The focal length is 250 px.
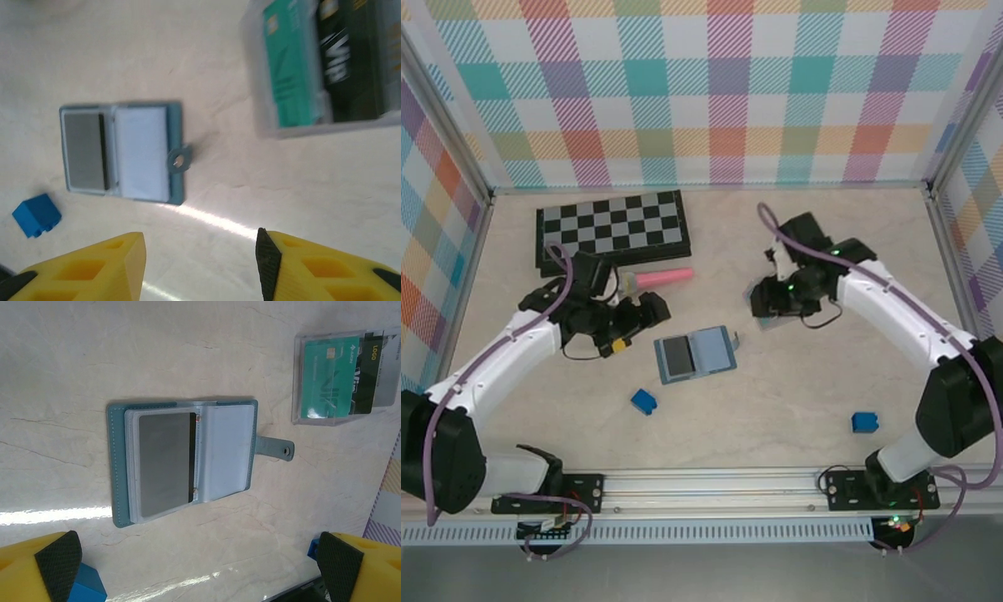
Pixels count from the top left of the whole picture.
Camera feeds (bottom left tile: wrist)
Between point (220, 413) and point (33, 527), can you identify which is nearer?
point (33, 527)

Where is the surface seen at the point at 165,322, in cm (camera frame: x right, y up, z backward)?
(-2.5, 10.0, -18.9)

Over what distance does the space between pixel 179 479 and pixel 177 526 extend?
5.9 centimetres

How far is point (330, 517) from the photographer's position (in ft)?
1.551

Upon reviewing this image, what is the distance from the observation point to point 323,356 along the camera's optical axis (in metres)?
0.278

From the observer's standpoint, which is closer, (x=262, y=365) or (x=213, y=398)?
(x=213, y=398)

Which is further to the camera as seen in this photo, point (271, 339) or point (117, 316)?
point (271, 339)

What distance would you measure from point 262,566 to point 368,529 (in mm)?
490

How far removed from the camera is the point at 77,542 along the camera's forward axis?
0.297ft

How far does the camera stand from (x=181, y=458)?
0.709ft

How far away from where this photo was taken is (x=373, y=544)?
77 millimetres

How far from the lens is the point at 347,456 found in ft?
1.469

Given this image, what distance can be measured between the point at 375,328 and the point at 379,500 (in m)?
0.483

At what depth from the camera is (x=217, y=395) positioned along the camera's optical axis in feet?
0.776

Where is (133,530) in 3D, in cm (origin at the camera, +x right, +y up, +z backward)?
(-5.7, -7.1, -22.1)

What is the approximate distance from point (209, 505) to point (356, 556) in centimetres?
20.2

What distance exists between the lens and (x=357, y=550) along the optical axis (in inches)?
2.84

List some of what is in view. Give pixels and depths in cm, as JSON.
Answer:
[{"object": "card holder", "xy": [182, 464], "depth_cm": 21.9}, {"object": "grey credit card", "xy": [165, 464], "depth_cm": 20.8}]
